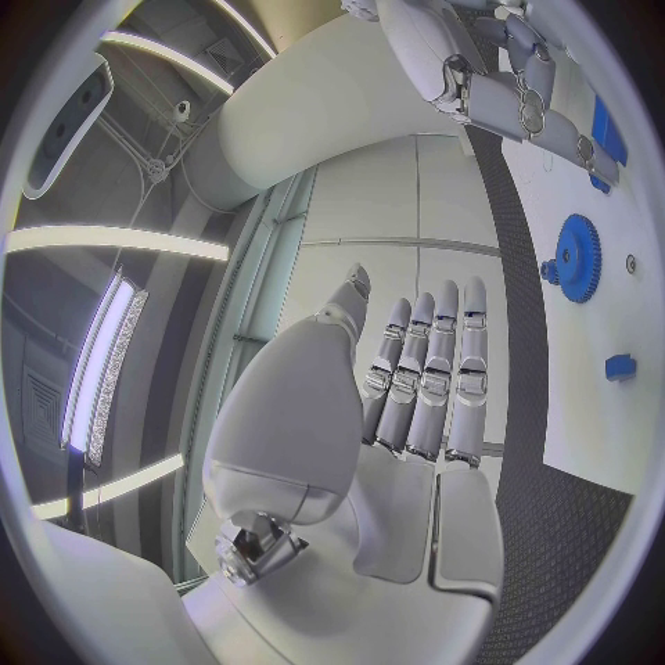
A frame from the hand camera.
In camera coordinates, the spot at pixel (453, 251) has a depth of 36.1 in.
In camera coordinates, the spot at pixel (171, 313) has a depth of 59.3 in.
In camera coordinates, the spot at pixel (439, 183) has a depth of 39.6 in.
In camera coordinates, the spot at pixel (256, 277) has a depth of 78.9 in.
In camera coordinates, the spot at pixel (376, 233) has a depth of 44.0 in.
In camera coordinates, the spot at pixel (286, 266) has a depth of 74.0 in.
